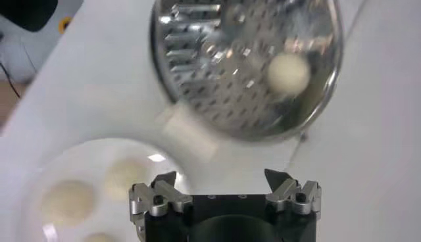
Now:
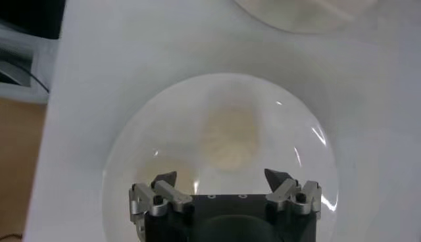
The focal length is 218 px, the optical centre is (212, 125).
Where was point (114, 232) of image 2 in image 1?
[18, 221]
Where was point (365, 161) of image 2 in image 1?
hidden
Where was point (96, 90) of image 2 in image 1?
[43, 124]
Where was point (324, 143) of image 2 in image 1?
hidden
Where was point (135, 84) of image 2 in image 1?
[73, 127]
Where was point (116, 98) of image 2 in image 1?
[56, 133]
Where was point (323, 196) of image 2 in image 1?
hidden
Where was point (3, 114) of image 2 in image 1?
out of view
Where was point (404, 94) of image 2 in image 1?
[252, 180]
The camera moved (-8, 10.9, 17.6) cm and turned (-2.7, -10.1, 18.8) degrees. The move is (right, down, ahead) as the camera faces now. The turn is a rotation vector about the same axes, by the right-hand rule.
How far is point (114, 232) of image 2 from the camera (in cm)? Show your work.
Same point in image 1: (18, 221)
Lens distortion: small
Without the rotation = (18, 221) rotated by (2.7, 10.1, -18.8) degrees = (113, 243)
Shift in y = 243 - 232 = 11 px
Pixels from centre = 243 - 125 = 118 px
Depth = (focal length * move down - pixels from centre * move ahead) / shift = (218 * 10.9 - 118 * 17.6) / 11 = (2376.2 - 2076.8) / 11 = 299.4 / 11 = 27.2 cm
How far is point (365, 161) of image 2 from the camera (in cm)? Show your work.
Same point in image 1: hidden, so can't triangulate
Depth by eye ~ 33.8 cm
